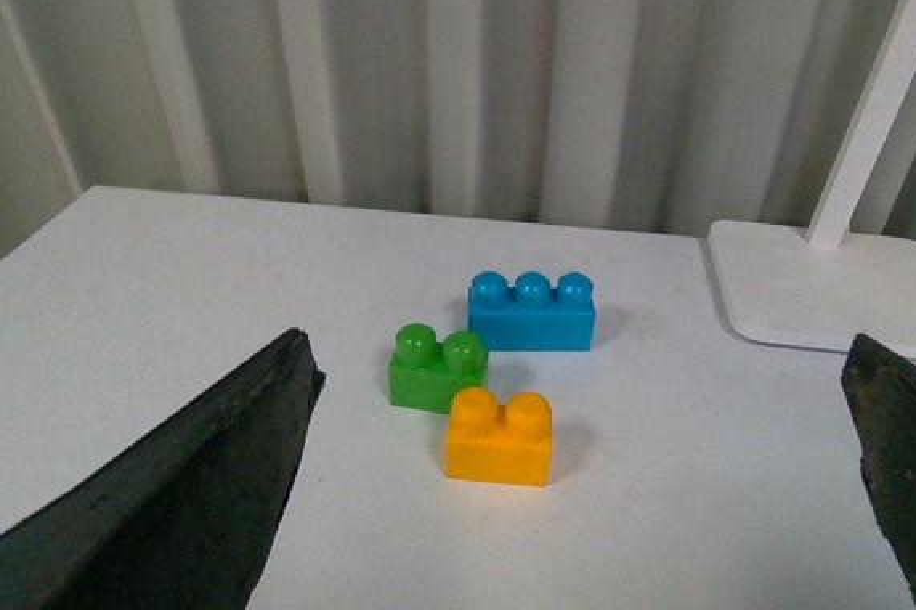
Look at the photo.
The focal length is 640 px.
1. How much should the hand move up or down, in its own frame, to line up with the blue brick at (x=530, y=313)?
down: 22.5 cm
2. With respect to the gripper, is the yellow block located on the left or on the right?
left
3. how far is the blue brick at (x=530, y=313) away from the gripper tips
38.1 cm
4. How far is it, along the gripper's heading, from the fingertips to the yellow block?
19.1 cm
